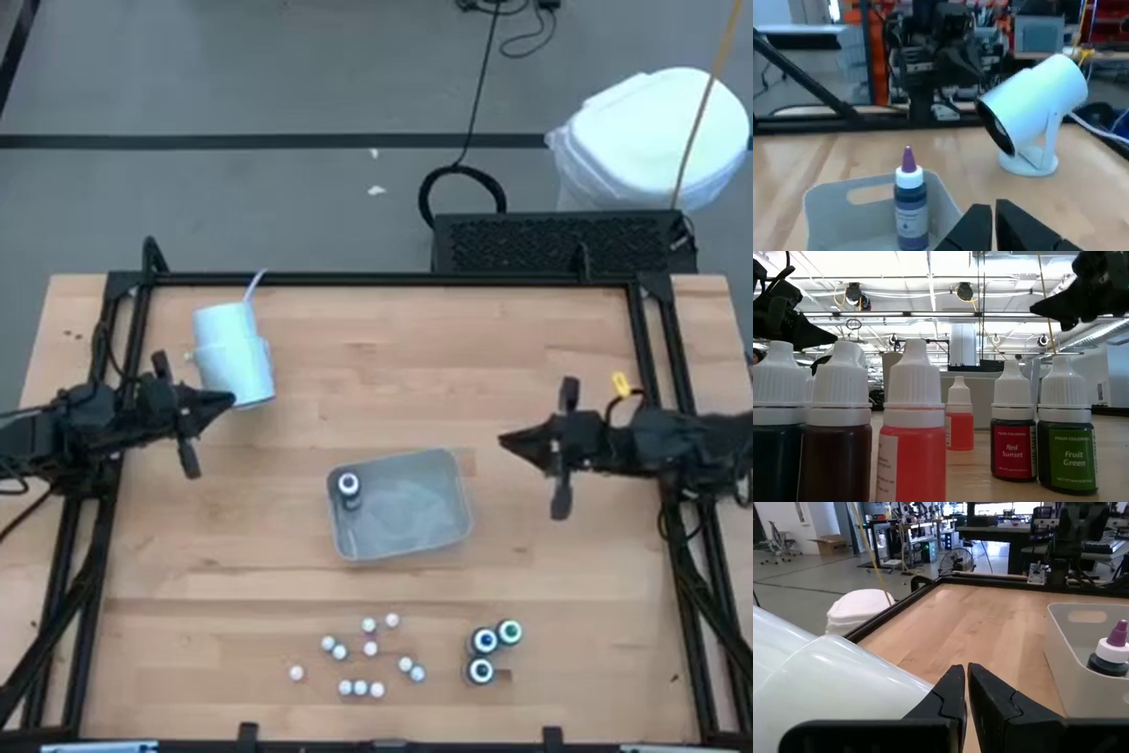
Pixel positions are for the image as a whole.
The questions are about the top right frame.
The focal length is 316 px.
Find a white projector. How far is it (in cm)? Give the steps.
Position in the image: (1033, 103)
Edge pixels: (995, 142), (1086, 97)
Size in the image = √((1086 - 995)² + (142 - 97)²) = 102 px
Physical size ≈ 15.9 cm
Distance = focal length × physical size / size in the image = 316 × 15.9 / 102 = 49.3 cm
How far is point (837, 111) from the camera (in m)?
0.642
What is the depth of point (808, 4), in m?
4.087
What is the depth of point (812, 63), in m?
3.570
